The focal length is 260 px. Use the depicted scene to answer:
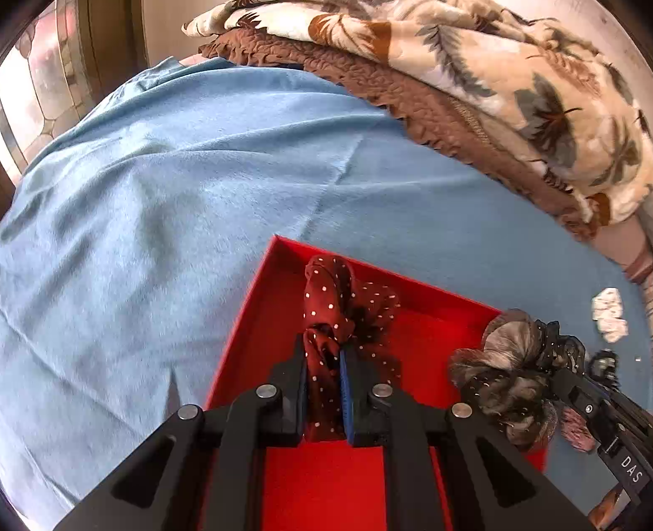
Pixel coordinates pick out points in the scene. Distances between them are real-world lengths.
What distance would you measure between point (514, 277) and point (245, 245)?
10.40 inches

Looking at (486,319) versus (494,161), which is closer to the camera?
(486,319)

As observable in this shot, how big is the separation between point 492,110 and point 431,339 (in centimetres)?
29.7

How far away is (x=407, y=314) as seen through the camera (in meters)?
0.17

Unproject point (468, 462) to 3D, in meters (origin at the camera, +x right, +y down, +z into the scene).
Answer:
(0.036, 0.048, 0.043)

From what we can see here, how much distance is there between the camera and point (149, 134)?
23.1cm

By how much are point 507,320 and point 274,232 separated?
0.591 ft

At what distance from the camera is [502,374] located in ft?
0.39

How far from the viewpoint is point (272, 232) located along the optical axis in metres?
0.19

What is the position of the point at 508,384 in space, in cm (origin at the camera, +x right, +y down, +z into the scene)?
(10.6, 6.7, 11.0)

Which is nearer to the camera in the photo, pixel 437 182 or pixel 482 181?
pixel 437 182

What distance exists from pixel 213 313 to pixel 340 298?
0.285 ft

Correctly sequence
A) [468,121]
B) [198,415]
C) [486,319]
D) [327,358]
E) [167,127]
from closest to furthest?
[198,415]
[327,358]
[486,319]
[167,127]
[468,121]

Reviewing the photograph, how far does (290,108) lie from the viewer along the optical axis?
0.27 m

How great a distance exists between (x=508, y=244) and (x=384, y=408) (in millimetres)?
270

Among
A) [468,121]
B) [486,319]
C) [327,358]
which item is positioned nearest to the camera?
[327,358]

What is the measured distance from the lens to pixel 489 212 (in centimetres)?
26.6

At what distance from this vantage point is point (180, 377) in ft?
0.42

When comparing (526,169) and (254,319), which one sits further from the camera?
(526,169)

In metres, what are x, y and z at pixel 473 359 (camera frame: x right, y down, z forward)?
(0.093, 0.058, 0.135)

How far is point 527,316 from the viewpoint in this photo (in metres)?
0.14

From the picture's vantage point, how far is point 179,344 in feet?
0.45

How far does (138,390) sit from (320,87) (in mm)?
386
